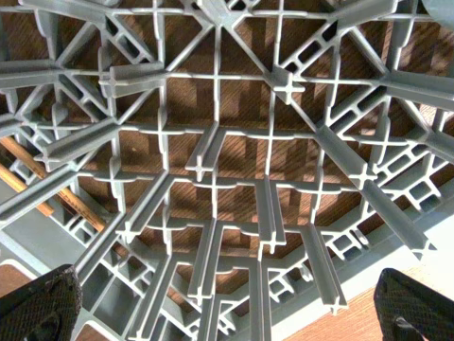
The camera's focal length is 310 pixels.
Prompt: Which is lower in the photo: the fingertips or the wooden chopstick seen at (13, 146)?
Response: The fingertips

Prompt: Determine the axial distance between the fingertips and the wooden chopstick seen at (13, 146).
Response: 13.8 centimeters

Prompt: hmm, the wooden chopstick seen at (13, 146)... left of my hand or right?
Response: Left

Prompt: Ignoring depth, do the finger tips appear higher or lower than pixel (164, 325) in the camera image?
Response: Higher

